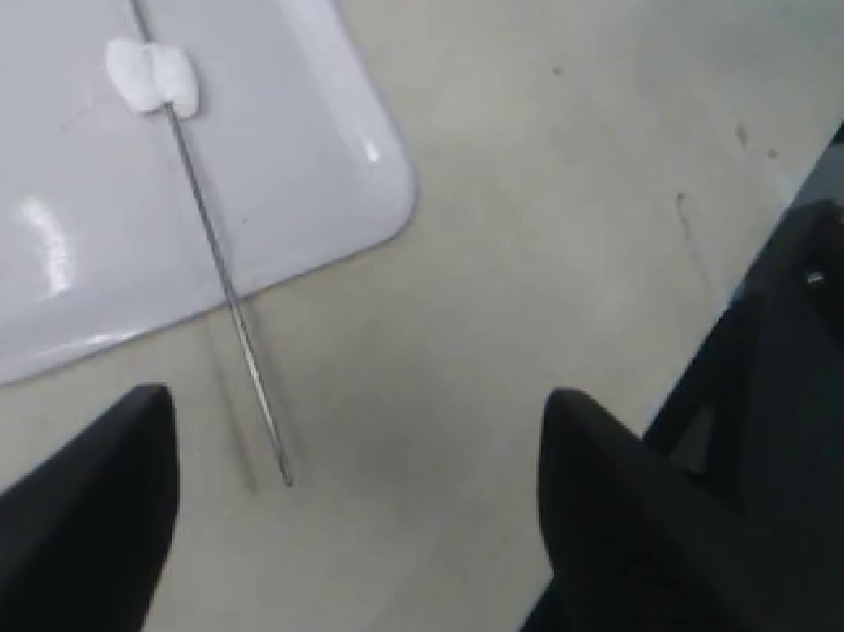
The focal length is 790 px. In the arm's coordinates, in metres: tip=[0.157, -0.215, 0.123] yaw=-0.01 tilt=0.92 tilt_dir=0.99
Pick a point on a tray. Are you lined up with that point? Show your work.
Tray: pixel (20, 229)
Going straight down, the gripper lands at: (90, 489)
Gap right in the picture ~ -0.028 m
Gap up in the picture ~ 0.070 m
Picture right, in the arm's axes = (cos(yaw), sin(yaw)) = (cos(-0.01), sin(-0.01)) = (1.000, -0.010)
Picture up, in the arm's axes = (-sin(yaw), cos(yaw)) = (0.010, 1.000)
Move = gap right * picture right + gap up * picture up = -0.028 * (1.000, -0.010) + 0.070 * (0.010, 1.000) = (-0.027, 0.070) m
Goal = tip + move = (0.157, -0.215) + (-0.027, 0.070) = (0.130, -0.145) m
Distance to move = sqrt((-0.027)**2 + 0.070**2) = 0.075 m
Lined up (within 0.02 m)? 0.075 >= 0.02, so no
